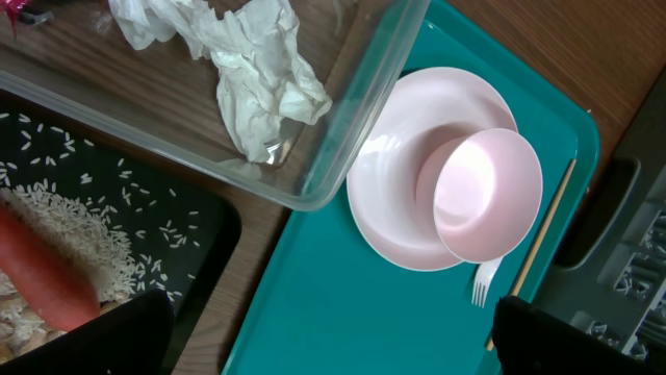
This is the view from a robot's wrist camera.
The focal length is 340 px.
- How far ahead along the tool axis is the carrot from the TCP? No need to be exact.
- approx. 101 millimetres
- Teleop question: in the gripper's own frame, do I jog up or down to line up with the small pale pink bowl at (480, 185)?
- down
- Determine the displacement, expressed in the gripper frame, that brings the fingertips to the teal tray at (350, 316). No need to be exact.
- 16 millimetres right, 183 millimetres down and 169 millimetres forward
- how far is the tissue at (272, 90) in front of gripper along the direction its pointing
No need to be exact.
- approx. 194 millimetres
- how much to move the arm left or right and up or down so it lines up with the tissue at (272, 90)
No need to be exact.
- 47 millimetres left and 26 millimetres up
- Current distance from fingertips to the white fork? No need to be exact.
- approx. 324 millimetres
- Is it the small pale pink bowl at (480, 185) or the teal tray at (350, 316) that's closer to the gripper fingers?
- the teal tray
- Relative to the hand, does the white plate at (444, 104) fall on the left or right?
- right
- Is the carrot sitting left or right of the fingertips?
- left
